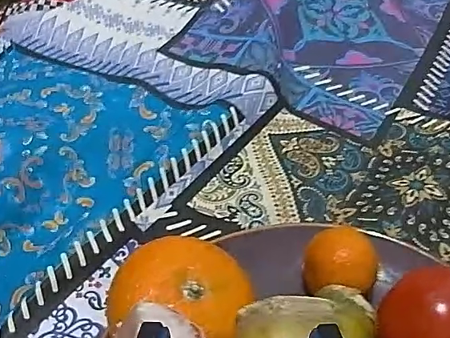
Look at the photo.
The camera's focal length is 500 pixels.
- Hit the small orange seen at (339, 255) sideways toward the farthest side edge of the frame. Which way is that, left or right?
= left
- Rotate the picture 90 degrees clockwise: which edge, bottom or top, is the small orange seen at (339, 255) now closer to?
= bottom
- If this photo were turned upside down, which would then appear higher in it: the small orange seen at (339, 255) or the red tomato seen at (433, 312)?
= the red tomato
